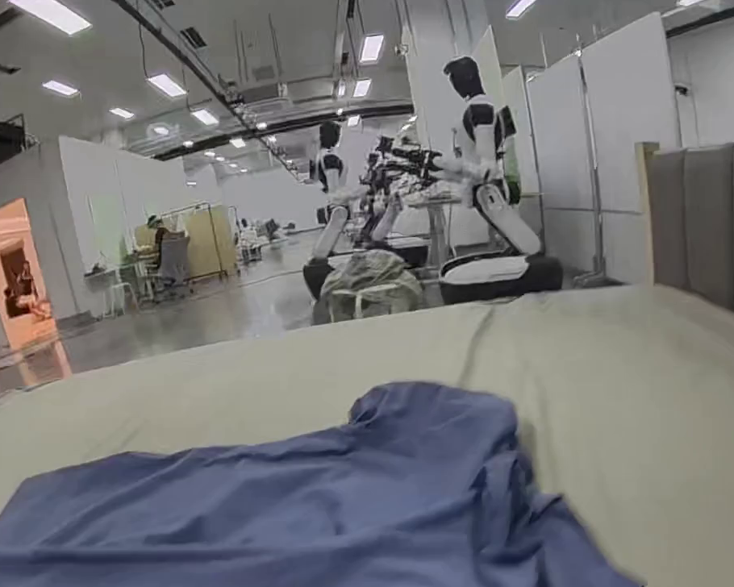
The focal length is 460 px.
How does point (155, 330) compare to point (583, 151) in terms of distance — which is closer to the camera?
point (583, 151)

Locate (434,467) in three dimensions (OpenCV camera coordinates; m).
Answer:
(0.059, 0.147, 0.371)

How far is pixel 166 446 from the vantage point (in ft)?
1.756

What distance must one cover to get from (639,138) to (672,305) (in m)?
2.270

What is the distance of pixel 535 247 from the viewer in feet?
8.691

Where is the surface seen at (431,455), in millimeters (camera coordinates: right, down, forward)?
(59, 142, 387)

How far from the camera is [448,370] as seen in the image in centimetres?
65.6

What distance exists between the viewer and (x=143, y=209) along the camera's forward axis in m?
7.667

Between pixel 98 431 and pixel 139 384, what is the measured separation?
241mm

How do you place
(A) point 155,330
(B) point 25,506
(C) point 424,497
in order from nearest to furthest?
(C) point 424,497
(B) point 25,506
(A) point 155,330

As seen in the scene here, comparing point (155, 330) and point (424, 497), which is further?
point (155, 330)

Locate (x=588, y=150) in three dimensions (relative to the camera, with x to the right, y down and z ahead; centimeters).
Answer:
(164.3, -117.2, 321.2)

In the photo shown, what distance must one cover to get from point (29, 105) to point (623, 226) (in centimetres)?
924.5

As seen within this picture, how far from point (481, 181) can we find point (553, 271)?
0.652 meters

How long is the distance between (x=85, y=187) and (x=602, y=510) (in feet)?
27.428

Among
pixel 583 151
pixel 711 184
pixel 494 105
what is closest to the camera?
pixel 711 184

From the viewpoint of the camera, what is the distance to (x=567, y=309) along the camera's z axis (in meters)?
0.926

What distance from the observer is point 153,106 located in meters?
7.675

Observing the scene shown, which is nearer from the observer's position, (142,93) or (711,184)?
(711,184)

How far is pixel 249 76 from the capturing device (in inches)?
327.35

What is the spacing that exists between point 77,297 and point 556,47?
1029.1 cm

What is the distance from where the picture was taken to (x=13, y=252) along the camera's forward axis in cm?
645.2

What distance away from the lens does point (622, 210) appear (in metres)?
2.918
